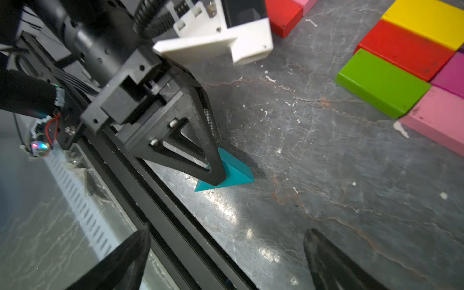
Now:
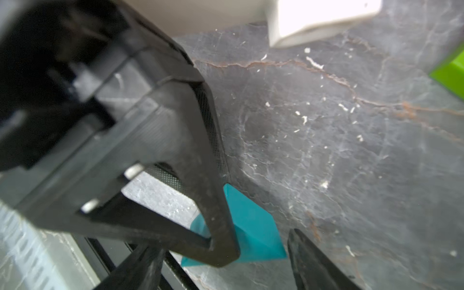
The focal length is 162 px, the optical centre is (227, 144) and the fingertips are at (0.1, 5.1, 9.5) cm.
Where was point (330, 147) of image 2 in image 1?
[281, 128]
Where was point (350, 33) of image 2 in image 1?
[290, 60]
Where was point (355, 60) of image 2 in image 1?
[293, 75]
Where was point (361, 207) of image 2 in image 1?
[301, 162]
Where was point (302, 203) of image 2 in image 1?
[266, 164]
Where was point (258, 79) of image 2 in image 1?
[237, 91]
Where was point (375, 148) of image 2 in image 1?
[307, 126]
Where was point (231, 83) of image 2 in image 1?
[221, 95]
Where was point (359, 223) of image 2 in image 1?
[300, 172]
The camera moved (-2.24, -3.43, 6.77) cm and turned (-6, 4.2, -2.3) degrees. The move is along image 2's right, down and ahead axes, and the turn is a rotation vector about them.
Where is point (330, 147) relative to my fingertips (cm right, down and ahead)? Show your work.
In image 1: (281, 128)
Lens distortion: small
With the camera's turn undone = (281, 128) rotated by (6, -4.2, 2.3) degrees = (270, 113)
Shift in x = 270 - 330 = -60 px
Pixels from centre = 270 - 227 = 43 px
Depth = (focal length * move right - pixels from centre * move ahead) / shift = (162 * (-2.24) - 43 * 6.77) / (-60) = (-362.88 - 291.11) / (-60) = -653.99 / (-60) = 10.9 cm
Right of the camera = (x - centre x) * depth / focal length = (330 - 227) * 10.9 / 162 = 6.9 cm
Down from the camera = (y - centre y) * depth / focal length = (147 - 144) * 10.9 / 162 = 0.2 cm
From the fingertips = (right, down, depth) - fingertips = (6.9, 0.2, 10.9) - (0.1, 5.1, 9.5) = (6.8, -4.9, 1.4) cm
Between the fingers? no
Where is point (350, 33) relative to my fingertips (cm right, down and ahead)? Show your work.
In image 1: (290, 60)
Lens distortion: small
With the camera's turn undone = (290, 60) rotated by (6, -4.2, 2.3) degrees = (284, 42)
Shift in x = 284 - 350 = -66 px
Pixels from centre = 284 - 227 = 57 px
Depth = (focal length * move right - pixels from centre * move ahead) / shift = (162 * (-2.24) - 57 * 6.77) / (-66) = (-362.88 - 385.89) / (-66) = -748.77 / (-66) = 11.3 cm
Right of the camera ≈ 8.6 cm
Down from the camera ≈ -7.2 cm
From the fingertips = (right, down, depth) - fingertips = (8.6, -7.2, 11.3) - (0.1, 5.1, 9.5) = (8.5, -12.3, 1.8) cm
Between the fingers? no
